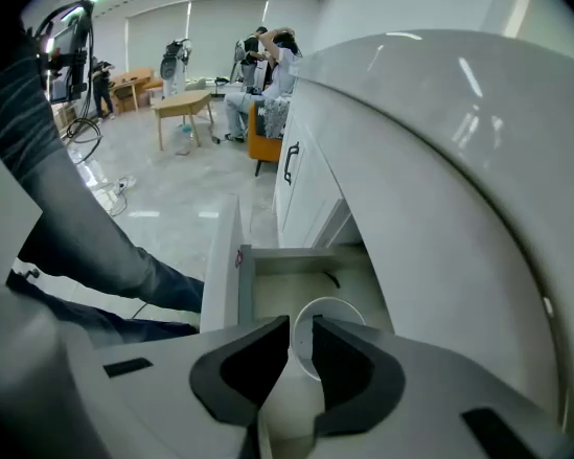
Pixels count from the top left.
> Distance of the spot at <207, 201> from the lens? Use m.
1.015
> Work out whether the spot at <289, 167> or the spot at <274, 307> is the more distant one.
spot at <289, 167>
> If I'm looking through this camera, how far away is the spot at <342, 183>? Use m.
0.171
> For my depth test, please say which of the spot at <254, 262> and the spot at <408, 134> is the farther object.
spot at <254, 262>
